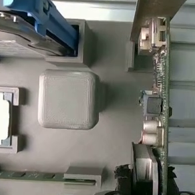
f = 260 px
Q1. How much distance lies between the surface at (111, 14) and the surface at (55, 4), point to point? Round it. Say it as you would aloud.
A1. Six centimetres

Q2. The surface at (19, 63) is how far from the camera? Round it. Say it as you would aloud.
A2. Twenty-eight centimetres

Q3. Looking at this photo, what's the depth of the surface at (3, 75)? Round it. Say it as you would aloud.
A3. Twenty-eight centimetres

